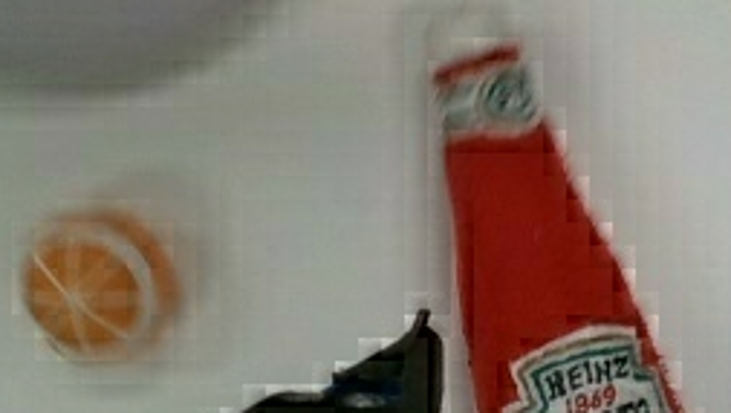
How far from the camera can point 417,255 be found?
32.0 centimetres

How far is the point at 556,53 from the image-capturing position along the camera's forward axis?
0.30m

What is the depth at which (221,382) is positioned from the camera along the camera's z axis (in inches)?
13.13

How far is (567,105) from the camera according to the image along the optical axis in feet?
1.00

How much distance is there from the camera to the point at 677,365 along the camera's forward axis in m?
0.31

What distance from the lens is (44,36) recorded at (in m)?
0.33

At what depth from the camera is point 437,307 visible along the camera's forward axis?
319 mm

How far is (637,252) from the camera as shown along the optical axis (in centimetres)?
30.5
